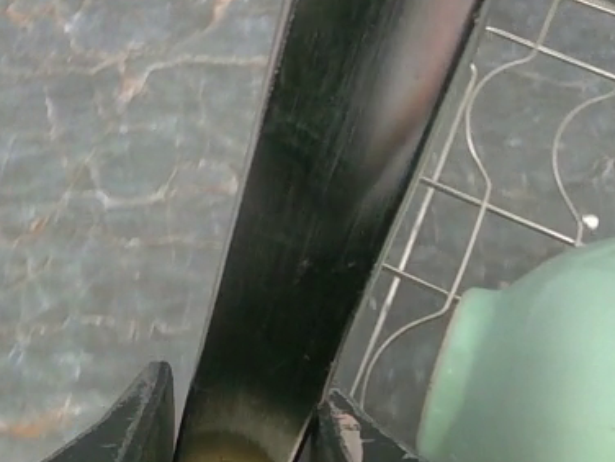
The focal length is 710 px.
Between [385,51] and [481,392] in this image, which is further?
[481,392]

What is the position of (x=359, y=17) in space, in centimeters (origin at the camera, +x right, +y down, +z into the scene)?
(0.5, -2.1, 7.3)

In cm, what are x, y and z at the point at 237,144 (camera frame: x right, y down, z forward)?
(-3.3, -3.9, 33.1)

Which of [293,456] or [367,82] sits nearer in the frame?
[367,82]

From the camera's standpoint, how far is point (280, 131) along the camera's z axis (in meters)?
0.081

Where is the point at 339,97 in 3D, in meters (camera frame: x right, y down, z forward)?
(0.003, -0.014, 0.078)

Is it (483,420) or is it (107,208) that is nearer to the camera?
(483,420)

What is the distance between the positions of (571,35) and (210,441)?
1.120 feet

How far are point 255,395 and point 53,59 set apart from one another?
0.286 m

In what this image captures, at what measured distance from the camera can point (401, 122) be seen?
0.077m

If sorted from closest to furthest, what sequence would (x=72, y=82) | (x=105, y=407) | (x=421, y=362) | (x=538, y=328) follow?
1. (x=538, y=328)
2. (x=105, y=407)
3. (x=421, y=362)
4. (x=72, y=82)

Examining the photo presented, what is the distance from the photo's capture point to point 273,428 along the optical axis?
106 millimetres

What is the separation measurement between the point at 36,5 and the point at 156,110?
0.088 m

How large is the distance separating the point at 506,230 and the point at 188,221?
5.59 inches

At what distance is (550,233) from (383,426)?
120mm

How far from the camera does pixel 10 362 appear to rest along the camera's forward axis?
0.892 feet

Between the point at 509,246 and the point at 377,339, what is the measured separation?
7.7 centimetres

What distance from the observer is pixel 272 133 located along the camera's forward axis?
8.2 cm

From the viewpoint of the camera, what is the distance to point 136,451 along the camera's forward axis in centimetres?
9.2

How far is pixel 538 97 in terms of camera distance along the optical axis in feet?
1.192

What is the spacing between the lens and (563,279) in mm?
179

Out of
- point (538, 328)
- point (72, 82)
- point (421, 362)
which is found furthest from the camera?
point (72, 82)

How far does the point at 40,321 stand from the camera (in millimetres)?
281
